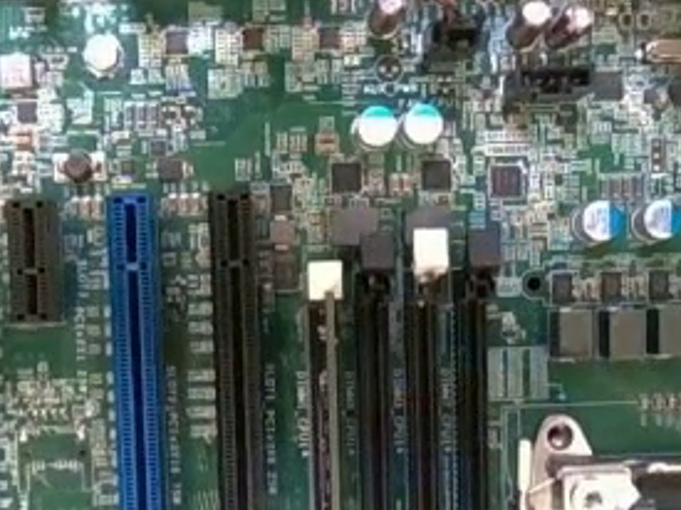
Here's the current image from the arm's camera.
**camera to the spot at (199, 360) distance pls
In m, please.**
0.204m

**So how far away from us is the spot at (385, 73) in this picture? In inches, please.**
8.3in

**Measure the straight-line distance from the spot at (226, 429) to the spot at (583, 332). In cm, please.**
7.6cm

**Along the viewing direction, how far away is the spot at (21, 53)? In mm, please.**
205mm

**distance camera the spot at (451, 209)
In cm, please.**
21.0cm

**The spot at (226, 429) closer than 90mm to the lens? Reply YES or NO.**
NO

